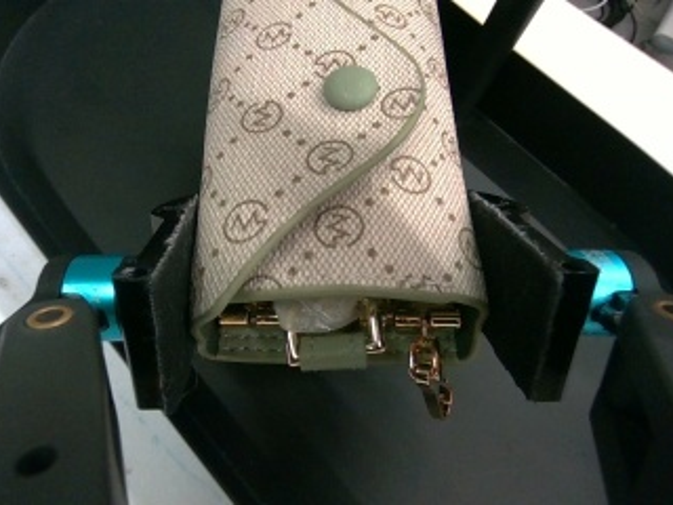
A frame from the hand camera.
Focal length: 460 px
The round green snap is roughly 1cm across.
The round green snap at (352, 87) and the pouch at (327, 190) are 2cm apart.
